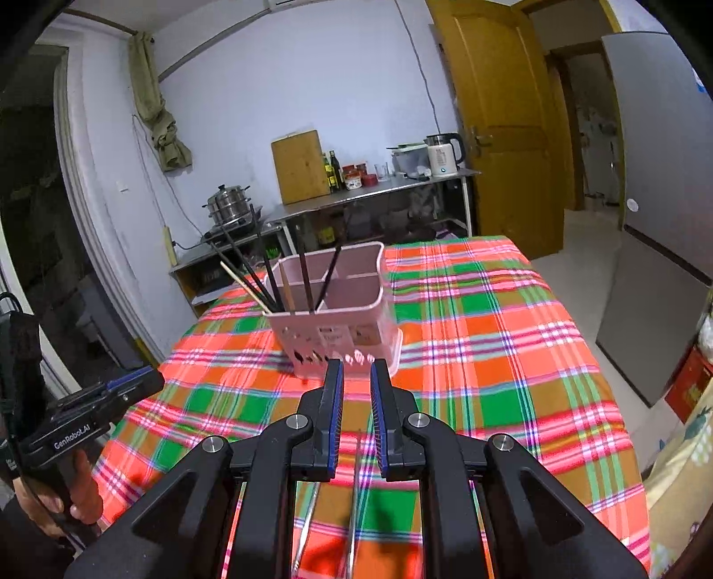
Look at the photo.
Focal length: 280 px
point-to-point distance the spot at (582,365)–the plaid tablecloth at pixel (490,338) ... 13 cm
